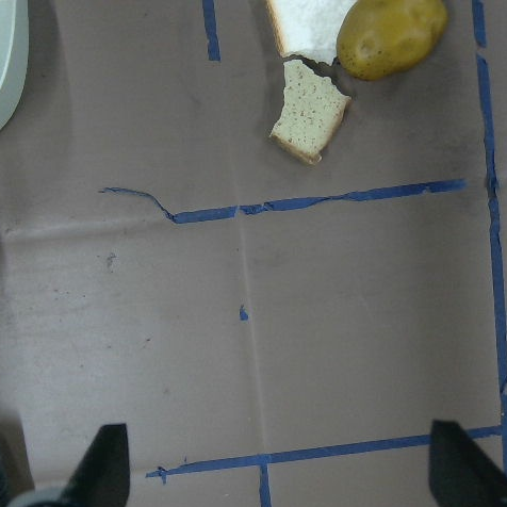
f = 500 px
Centering the claw on the yellow-brown potato at (391, 35) means moving it 10.5 centimetres right and 20.4 centimetres up.
Measured along the approach axis, the fingertips are short of the yellow-brown potato at (391, 35) by 25.2 centimetres.
